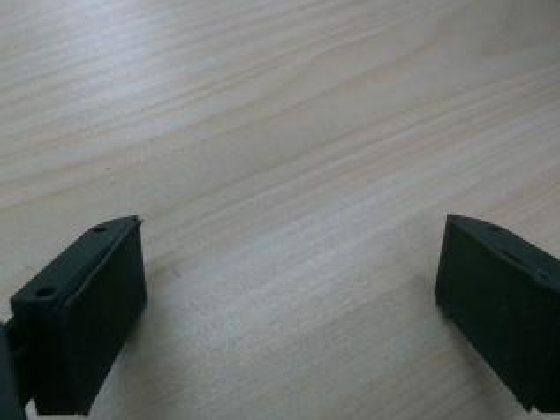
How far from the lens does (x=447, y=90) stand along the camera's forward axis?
144mm

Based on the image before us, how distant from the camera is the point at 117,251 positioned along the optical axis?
74mm

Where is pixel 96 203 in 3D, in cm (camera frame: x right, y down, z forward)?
(-5.6, -0.2, 11.4)

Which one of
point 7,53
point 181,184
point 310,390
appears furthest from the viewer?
point 7,53

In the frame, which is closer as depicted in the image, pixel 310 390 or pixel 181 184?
pixel 310 390

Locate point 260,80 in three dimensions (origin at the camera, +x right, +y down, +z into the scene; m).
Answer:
(-0.007, -0.048, 0.143)

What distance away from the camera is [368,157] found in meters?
0.128

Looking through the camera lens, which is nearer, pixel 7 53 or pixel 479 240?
pixel 479 240

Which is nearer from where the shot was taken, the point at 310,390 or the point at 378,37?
the point at 310,390

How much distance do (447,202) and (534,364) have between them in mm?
62

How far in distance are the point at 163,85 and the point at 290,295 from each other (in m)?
0.090

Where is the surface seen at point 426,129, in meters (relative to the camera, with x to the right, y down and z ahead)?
(0.050, -0.028, 0.135)

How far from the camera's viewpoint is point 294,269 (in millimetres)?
107

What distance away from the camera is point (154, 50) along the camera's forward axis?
0.148m

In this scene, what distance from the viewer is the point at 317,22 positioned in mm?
161

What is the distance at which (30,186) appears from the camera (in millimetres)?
116

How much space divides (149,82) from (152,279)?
0.077 metres

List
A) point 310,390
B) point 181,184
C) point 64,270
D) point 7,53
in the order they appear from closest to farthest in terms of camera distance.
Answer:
point 64,270 → point 310,390 → point 181,184 → point 7,53

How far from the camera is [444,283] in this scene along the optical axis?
9.2 centimetres

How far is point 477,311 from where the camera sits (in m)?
0.079

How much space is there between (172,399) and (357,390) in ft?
0.145

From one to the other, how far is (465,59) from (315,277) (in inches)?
4.38

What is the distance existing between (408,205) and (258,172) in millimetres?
48
